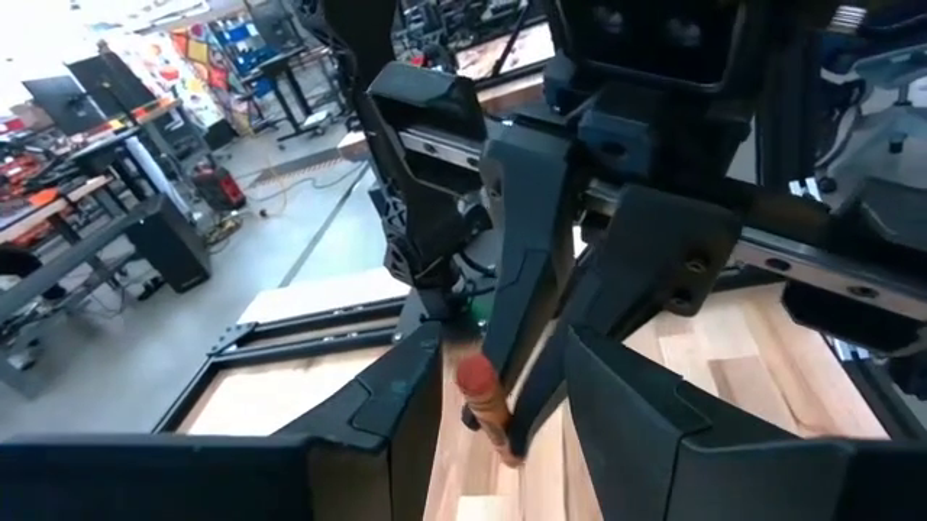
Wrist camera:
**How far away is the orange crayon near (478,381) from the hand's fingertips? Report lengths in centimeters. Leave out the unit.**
1.2

